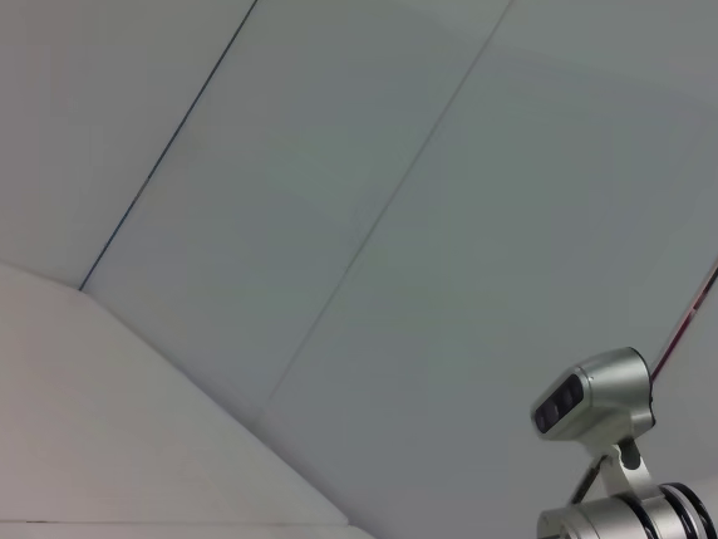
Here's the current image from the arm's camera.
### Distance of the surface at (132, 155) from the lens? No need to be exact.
1166 millimeters

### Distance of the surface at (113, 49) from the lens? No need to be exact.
1060 millimeters

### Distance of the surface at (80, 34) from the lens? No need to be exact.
1012 millimeters

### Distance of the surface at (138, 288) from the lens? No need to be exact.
1165 millimeters

